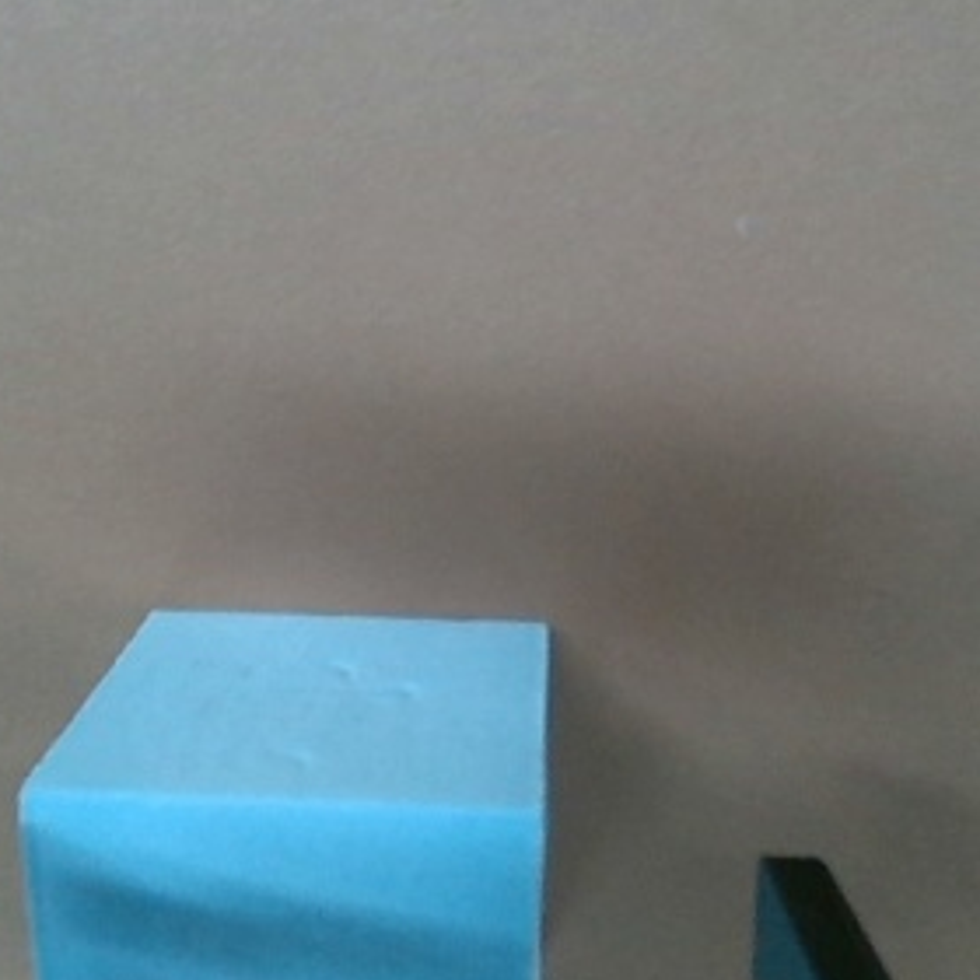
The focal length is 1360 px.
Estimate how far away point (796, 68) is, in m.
0.190
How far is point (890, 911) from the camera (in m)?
0.211
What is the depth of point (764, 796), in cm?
20.9
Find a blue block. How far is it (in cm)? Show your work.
Location: (285, 824)
Opposite edges: (33, 918), (540, 918)
Size in the image = 540 - 33 = 507 px
True size: about 5.6 cm
Distance from the camera = focal length * true size / size in the image = 1360 * 5.6 / 507 = 15.0 cm
